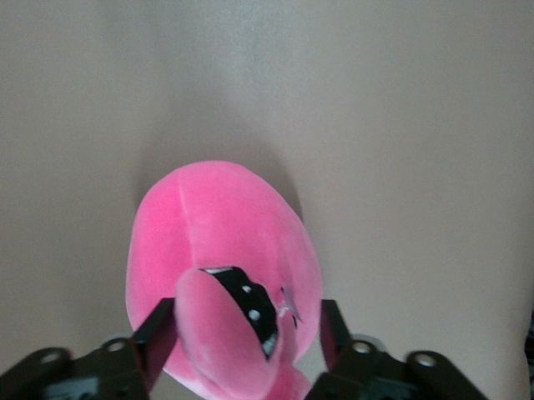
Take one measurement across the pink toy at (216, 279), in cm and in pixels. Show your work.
Physical span ≈ 12.7 cm
Edges: (126, 274), (321, 286)
Span in pixels = √((321 - 126)² + (286 - 274)²) = 195 px
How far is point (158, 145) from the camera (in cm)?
28.9
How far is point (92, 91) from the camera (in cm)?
27.7
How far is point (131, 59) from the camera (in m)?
0.27
